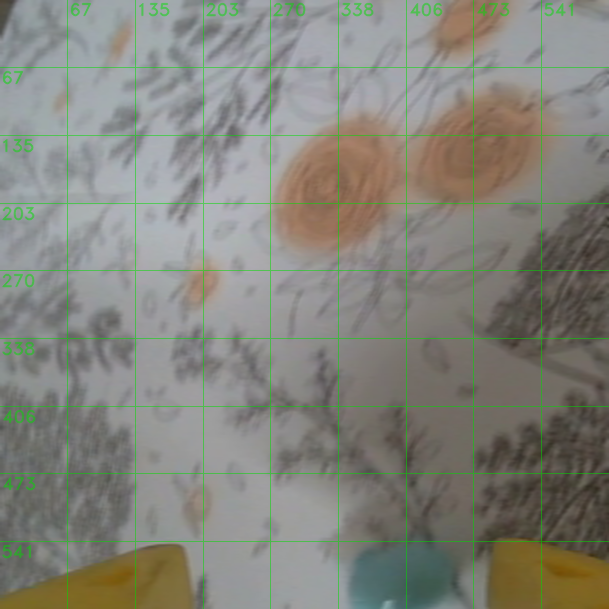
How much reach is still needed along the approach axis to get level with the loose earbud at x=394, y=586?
About 2.2 centimeters.
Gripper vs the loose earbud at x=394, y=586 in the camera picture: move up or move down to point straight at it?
Down.
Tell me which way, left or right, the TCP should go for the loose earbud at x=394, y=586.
Right.
